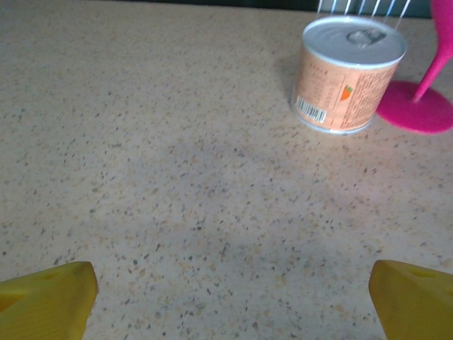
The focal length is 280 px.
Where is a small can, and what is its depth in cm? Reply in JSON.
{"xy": [352, 54], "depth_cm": 19.8}
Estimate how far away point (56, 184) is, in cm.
20.2
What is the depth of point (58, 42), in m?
0.34
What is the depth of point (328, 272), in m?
0.16
